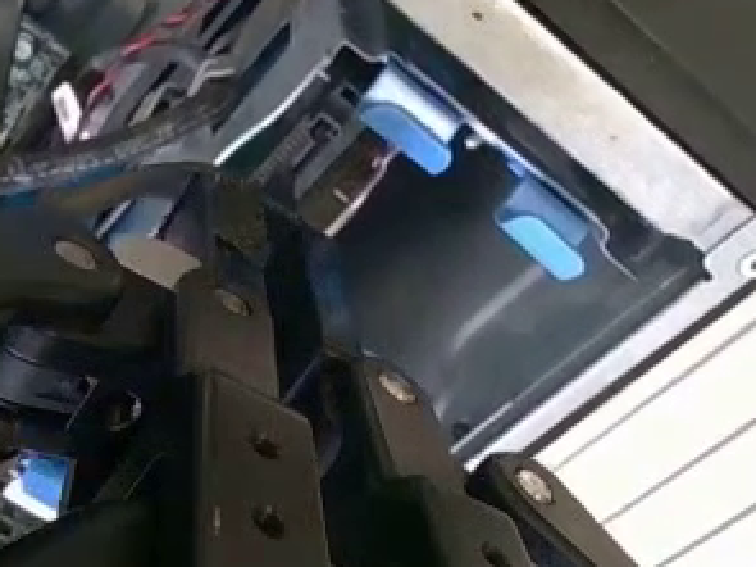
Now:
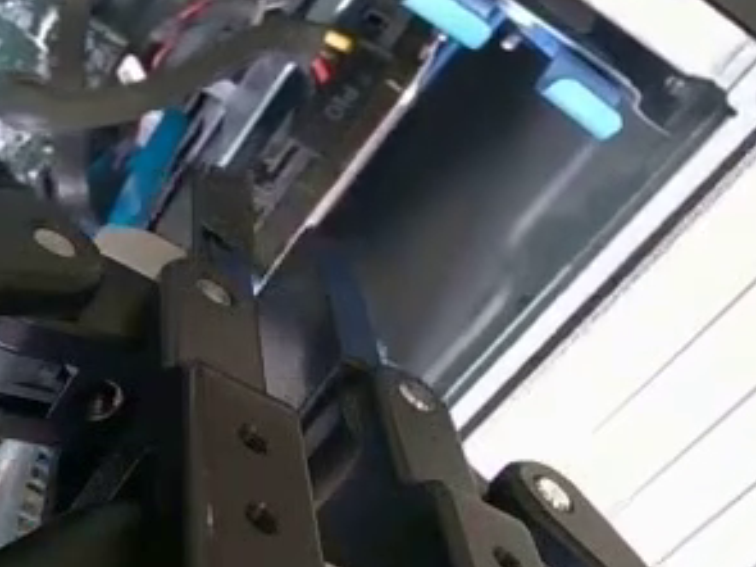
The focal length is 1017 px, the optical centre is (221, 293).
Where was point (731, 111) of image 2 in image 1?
[707, 274]
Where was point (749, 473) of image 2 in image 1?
[678, 537]
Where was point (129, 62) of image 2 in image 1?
[64, 90]
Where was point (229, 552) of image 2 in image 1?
on the gripper
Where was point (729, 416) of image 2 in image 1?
[665, 482]
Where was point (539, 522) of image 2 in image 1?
on the gripper
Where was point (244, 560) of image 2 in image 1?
on the gripper
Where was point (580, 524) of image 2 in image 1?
on the gripper
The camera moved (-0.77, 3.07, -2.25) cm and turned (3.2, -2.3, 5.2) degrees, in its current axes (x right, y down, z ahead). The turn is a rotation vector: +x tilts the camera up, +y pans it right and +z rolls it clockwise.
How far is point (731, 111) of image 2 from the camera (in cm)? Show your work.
In image 1: (707, 274)
Lens distortion: small
With the camera's turn undone = (707, 274) rotated by (-3.2, 2.3, -5.2) degrees = (757, 284)
Disparity in y = 284 - 111 = 173 px
Pixels from centre = 284 - 293 = -9 px
Depth = (focal length * move down - pixels from centre * move ahead) / disparity = (1017 * 3.07 - (-9) * (-2.25)) / 173 = (3122.19 - 20.25) / 173 = 3101.94 / 173 = 17.9 cm
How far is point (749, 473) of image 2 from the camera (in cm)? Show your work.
In image 1: (678, 537)
Lens distortion: small
With the camera's turn undone = (678, 537) rotated by (-3.2, 2.3, -5.2) degrees = (759, 557)
Disparity in y = 557 - 473 = 84 px
Pixels from centre = 557 - 293 = 264 px
Depth = (focal length * move down - pixels from centre * move ahead) / disparity = (1017 * 3.07 - 264 * (-2.25)) / 84 = (3122.19 - (-594)) / 84 = 3716.19 / 84 = 44.2 cm
